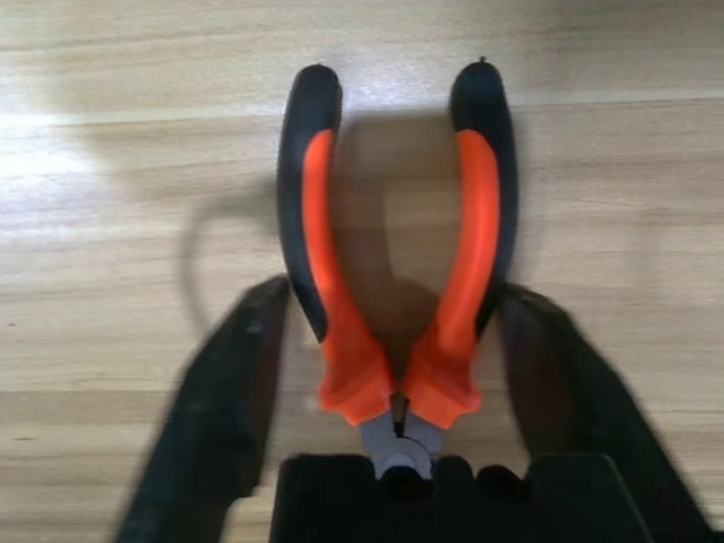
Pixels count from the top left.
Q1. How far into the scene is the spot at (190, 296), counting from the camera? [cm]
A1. 12.7

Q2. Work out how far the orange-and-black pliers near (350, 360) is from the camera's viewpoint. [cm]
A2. 10.7

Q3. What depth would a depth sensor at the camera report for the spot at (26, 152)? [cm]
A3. 12.7

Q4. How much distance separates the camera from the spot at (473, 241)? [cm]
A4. 10.7

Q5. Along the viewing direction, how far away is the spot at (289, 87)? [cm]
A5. 11.6

